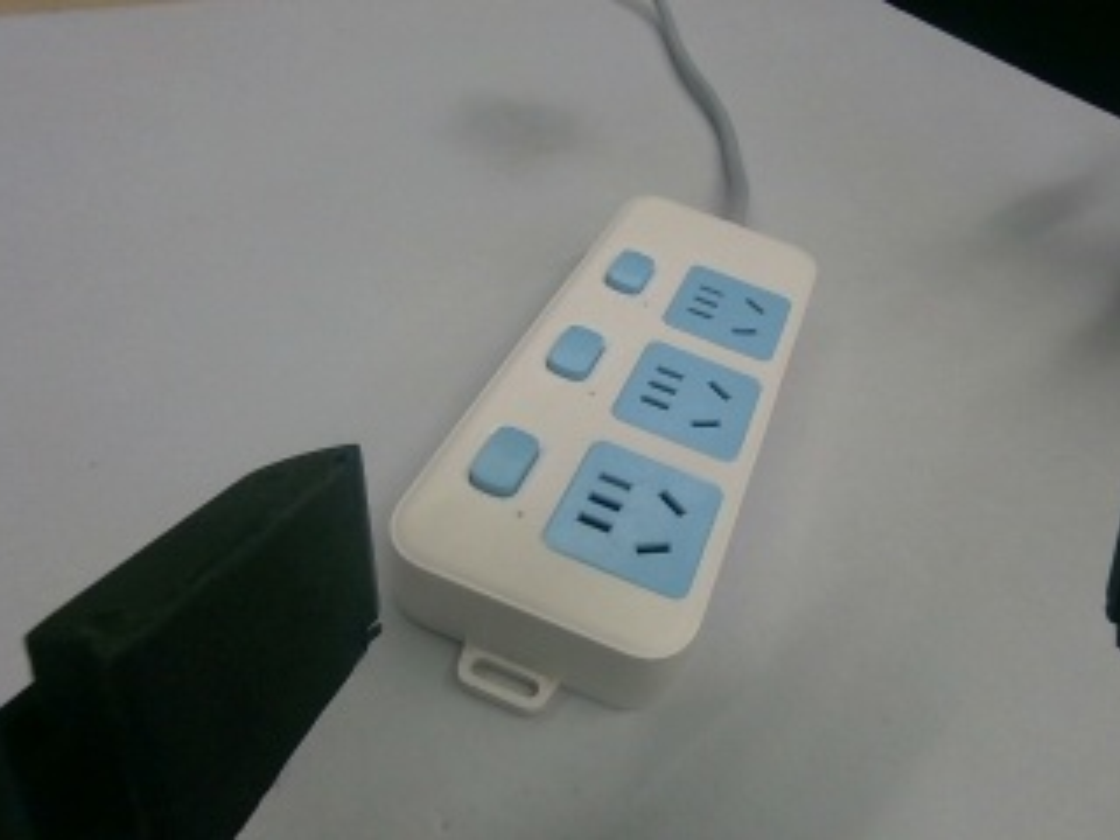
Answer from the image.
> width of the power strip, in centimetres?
The real width of the power strip is roughly 7.0 centimetres.
